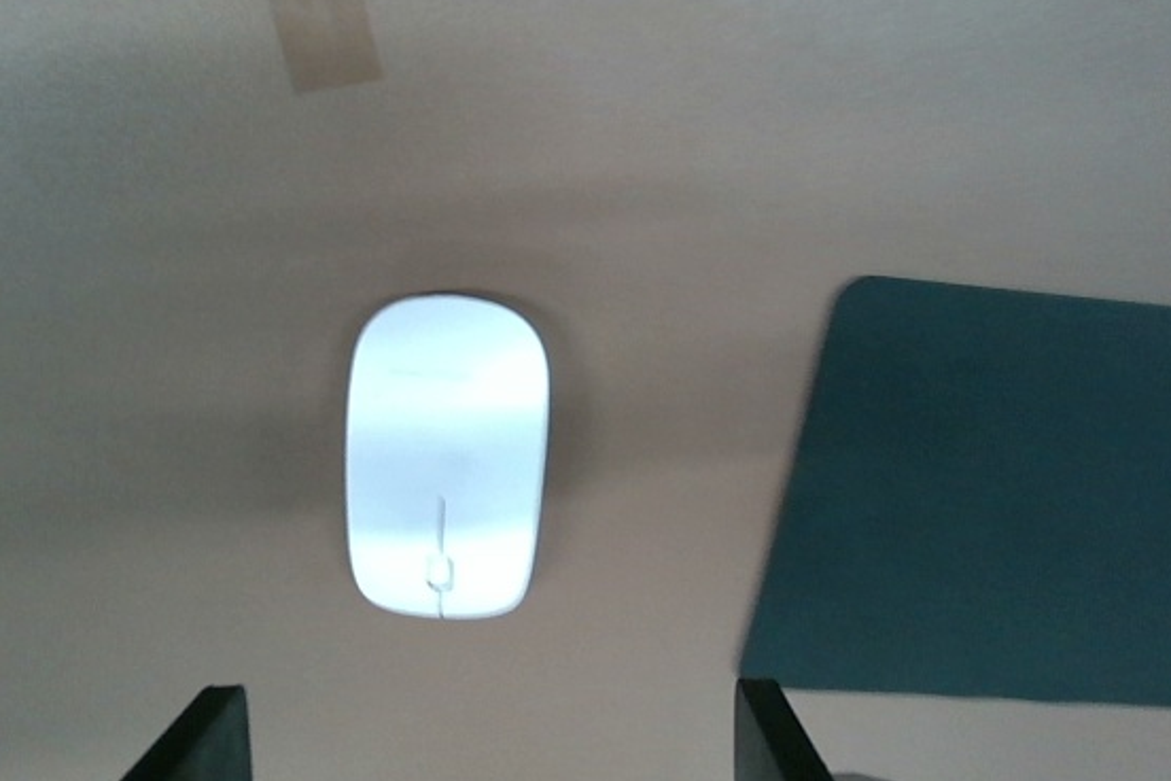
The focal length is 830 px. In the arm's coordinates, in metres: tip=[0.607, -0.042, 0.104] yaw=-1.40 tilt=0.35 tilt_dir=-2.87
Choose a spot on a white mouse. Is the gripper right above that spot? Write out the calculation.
White mouse: at (450, 484)
Spot straight below the gripper: (500, 460)
Error right in the image ≈ -0.015 m
Error up in the image ≈ -0.007 m
Image right, in the arm's axes = (cos(yaw), sin(yaw)) = (cos(-1.40), sin(-1.40)) = (0.170, -0.985)
Image up, in the arm's axes = (-sin(yaw), cos(yaw)) = (0.985, 0.170)
Move = error right × image right + error up × image up = -0.015 × (0.170, -0.985) + (-0.007) × (0.985, 0.170) = (-0.009, 0.014) m
Goal = tip + move = (0.607, -0.042) + (-0.009, 0.014) = (0.598, -0.028) m
Length of the move = √((-0.009)² + 0.014²) = 0.017 m
Lined up (within 0.02 m)? 0.017 < 0.02, so yes
